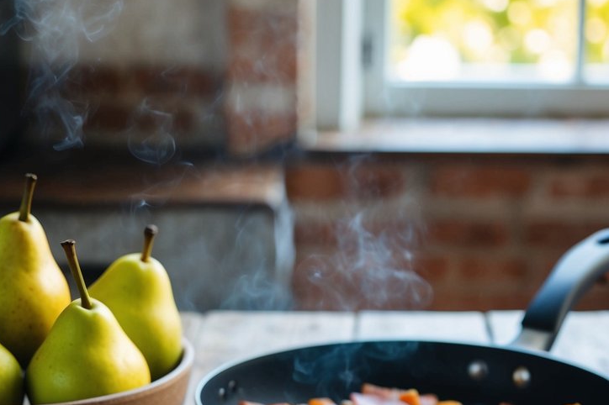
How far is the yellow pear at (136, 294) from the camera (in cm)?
115.3
